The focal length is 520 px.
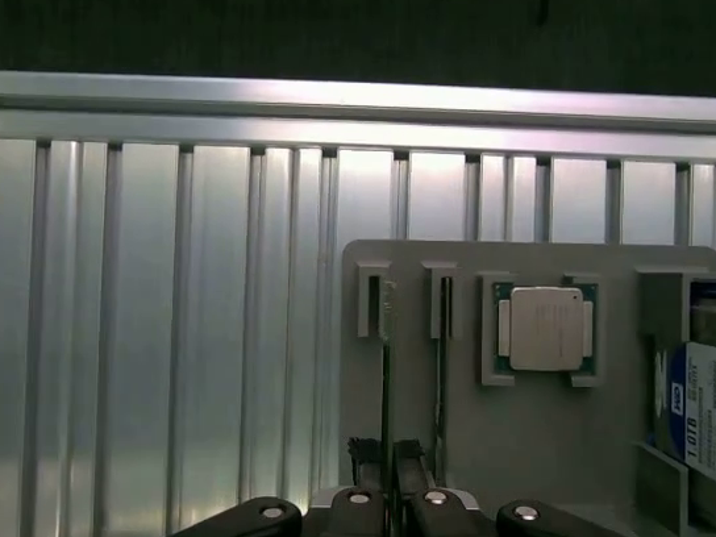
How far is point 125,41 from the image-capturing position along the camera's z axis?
1116 millimetres

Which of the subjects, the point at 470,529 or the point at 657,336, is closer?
the point at 470,529

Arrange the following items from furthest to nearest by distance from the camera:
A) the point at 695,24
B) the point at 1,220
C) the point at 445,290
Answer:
1. the point at 695,24
2. the point at 1,220
3. the point at 445,290

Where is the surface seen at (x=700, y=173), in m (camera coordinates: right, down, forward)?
(0.194, -0.054, 0.288)

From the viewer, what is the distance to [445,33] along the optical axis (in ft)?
3.712

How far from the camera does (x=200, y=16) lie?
1.122 m

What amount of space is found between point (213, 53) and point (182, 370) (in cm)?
101.1

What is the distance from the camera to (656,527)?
0.913 ft

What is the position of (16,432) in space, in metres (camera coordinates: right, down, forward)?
(-0.188, 0.090, 0.284)

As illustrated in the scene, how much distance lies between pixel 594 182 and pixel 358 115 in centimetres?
13.7

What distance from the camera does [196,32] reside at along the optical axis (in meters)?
1.121

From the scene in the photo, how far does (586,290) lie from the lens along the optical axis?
0.880 ft

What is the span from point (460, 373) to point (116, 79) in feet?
0.814

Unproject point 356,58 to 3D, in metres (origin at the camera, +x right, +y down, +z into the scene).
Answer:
(-0.004, -0.460, 1.126)

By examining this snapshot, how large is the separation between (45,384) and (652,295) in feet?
1.080

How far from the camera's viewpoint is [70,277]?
0.933 feet

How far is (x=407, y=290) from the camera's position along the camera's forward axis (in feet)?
0.912

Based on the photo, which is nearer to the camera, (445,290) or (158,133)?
(445,290)

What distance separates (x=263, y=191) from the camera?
0.944ft

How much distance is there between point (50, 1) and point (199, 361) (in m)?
1.196

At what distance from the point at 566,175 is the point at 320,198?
0.138 m

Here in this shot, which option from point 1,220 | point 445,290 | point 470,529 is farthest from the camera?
point 1,220
